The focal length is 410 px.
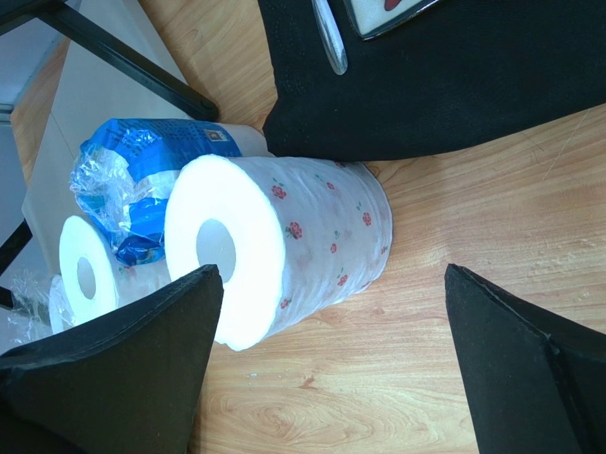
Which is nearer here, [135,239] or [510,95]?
[510,95]

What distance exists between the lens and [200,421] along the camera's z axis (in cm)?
49.8

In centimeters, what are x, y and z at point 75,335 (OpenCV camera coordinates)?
(-4.7, 2.2, 8.7)

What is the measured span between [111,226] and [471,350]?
0.26m

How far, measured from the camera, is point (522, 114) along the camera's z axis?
207 millimetres

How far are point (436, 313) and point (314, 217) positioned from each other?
118 mm

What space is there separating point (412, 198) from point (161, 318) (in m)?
0.21

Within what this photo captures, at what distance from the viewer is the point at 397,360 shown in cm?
30.1

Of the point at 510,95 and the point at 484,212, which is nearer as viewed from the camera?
the point at 510,95

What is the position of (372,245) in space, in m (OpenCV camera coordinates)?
(0.046, 0.012, 0.265)

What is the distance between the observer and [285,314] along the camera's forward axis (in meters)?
0.22

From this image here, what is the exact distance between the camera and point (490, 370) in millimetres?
99

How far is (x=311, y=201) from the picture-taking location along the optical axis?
0.23 m

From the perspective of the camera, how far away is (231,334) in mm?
238

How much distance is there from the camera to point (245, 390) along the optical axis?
0.43 metres

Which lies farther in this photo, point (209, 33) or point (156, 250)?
point (209, 33)

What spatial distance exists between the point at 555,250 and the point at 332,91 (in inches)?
7.11

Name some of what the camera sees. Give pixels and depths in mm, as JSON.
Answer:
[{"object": "floral roll", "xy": [314, 236], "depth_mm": 221}]
